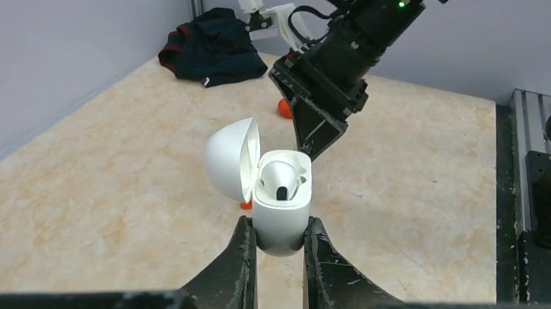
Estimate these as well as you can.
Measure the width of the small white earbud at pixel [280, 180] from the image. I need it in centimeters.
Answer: approx. 1.3 centimeters
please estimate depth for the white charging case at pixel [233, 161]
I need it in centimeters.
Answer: approx. 12.1 centimeters
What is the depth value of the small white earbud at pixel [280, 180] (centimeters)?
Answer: approx. 12.4 centimeters
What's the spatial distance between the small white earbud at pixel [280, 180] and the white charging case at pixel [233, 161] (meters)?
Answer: approx. 0.017 meters
